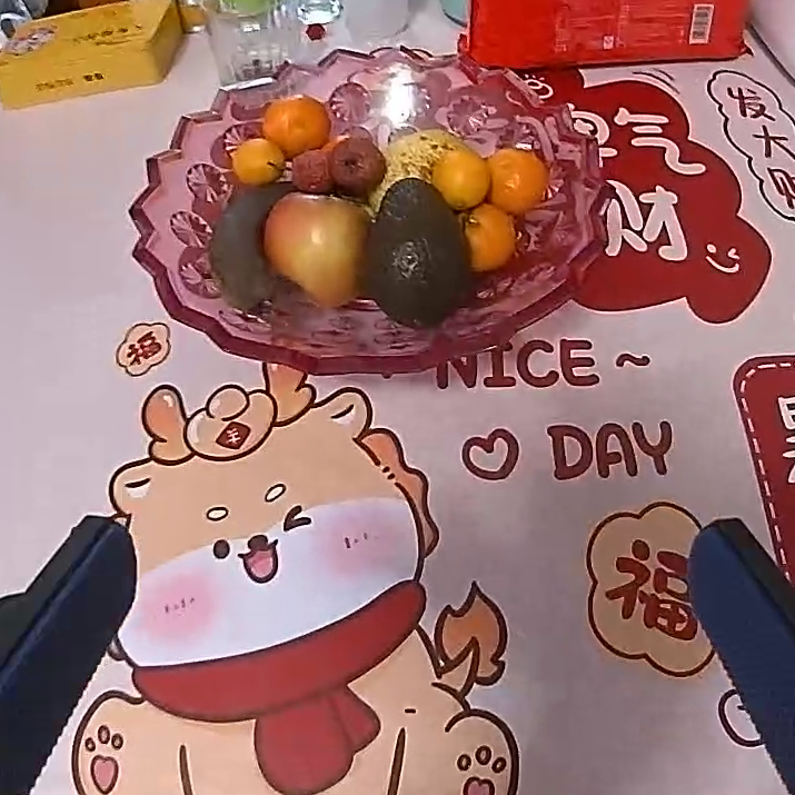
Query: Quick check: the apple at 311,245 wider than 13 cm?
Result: no
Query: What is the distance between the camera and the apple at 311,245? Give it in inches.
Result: 14.2 in
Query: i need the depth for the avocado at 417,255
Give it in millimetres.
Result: 349 mm
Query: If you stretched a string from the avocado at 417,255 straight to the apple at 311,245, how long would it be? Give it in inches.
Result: 2.3 in
